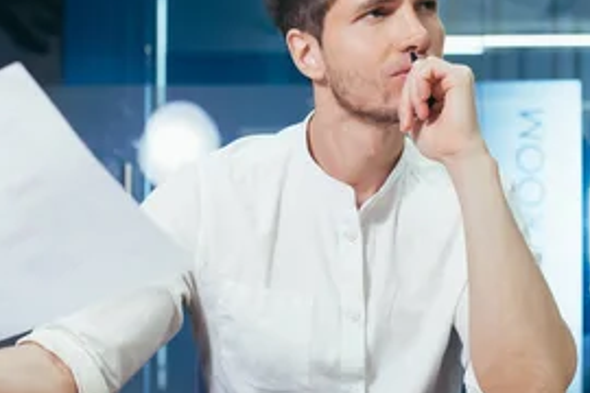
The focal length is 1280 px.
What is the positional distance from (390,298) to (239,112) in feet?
6.76

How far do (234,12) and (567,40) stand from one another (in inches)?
39.6

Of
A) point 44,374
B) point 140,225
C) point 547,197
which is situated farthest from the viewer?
point 547,197

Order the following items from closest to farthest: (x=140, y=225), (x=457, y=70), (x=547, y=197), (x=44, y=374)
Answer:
1. (x=140, y=225)
2. (x=44, y=374)
3. (x=457, y=70)
4. (x=547, y=197)

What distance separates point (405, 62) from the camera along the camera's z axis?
6.61 ft

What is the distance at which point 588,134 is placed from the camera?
12.4 feet

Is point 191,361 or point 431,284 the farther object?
point 191,361

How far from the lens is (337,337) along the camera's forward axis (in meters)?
1.84

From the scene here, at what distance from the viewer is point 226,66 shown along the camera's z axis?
12.8 feet

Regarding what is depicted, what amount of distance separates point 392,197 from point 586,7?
6.82 feet

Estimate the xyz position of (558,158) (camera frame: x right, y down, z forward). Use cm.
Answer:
(78, -11, 375)

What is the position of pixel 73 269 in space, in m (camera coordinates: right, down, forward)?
(-0.19, 0.06, 1.10)

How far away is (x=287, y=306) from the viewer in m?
1.87

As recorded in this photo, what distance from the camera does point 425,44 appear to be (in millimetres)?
2025

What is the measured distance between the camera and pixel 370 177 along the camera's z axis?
2.01 metres

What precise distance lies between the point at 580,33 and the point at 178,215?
7.15ft

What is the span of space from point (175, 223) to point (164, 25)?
2.05 metres

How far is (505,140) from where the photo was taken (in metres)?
3.76

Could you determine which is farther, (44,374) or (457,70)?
(457,70)

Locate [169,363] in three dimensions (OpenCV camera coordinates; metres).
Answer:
(-0.38, 0.51, 3.97)

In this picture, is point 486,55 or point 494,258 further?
point 486,55

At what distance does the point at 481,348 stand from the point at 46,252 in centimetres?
73

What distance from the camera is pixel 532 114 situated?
3.77m
